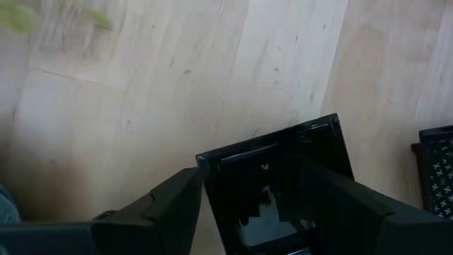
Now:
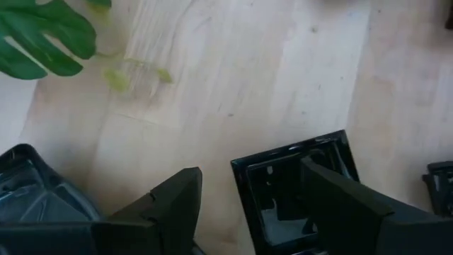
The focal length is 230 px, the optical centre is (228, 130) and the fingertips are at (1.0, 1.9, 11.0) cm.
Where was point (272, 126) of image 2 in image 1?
[238, 86]
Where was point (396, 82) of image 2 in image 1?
[389, 31]
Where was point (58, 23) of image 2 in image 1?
out of view
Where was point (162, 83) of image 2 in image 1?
[98, 31]
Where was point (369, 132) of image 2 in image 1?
[355, 94]
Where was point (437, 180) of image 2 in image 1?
[428, 148]
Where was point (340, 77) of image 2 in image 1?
[323, 26]
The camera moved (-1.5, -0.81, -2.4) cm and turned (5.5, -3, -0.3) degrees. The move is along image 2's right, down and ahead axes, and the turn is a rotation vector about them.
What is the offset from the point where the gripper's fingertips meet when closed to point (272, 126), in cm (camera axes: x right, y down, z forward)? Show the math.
Match in image 1: (238, 86)
Lens distortion: small
Corrected for the turn = (238, 86) rotated by (-5.5, 3, 0.3) degrees = (250, 109)
Parallax in x = 250 − 272 = -22 px
Pixels from centre = 250 − 228 = 22 px
Depth = (focal length × move right − pixels from centre × move ahead) / parallax = (230 × (-1.5) − 22 × (-2.4)) / (-22) = (-345 − (-52.8)) / (-22) = -292.2 / (-22) = 13.3 cm
Right of the camera = (x − centre x) × depth / focal length = (272 − 228) × 13.3 / 230 = 2.5 cm
Down from the camera = (y − centre y) × depth / focal length = (126 − 130) × 13.3 / 230 = -0.2 cm
Offset = (right, down, depth) − fingertips = (2.5, -0.2, 13.3) − (1.0, 1.9, 11.0) = (1.5, -2.1, 2.3) cm
Is that point where the fingertips would close? no
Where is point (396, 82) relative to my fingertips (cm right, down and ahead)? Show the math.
Match in image 1: (389, 31)
Lens distortion: small
Corrected for the turn = (389, 31) rotated by (-5.5, 3, 0.3) degrees = (402, 54)
Parallax in y = 54 − 82 = -28 px
Pixels from centre = 54 − 130 = -76 px
Depth = (focal length × move down − pixels from centre × move ahead) / parallax = (230 × (-0.81) − (-76) × (-2.4)) / (-28) = (-186.3 − 182.4) / (-28) = -368.7 / (-28) = 13.2 cm
Right of the camera = (x − centre x) × depth / focal length = (396 − 228) × 13.2 / 230 = 9.6 cm
Down from the camera = (y − centre y) × depth / focal length = (82 − 130) × 13.2 / 230 = -2.8 cm
Offset = (right, down, depth) − fingertips = (9.6, -2.8, 13.2) − (1.0, 1.9, 11.0) = (8.6, -4.7, 2.2) cm
Is that point where the fingertips would close? no
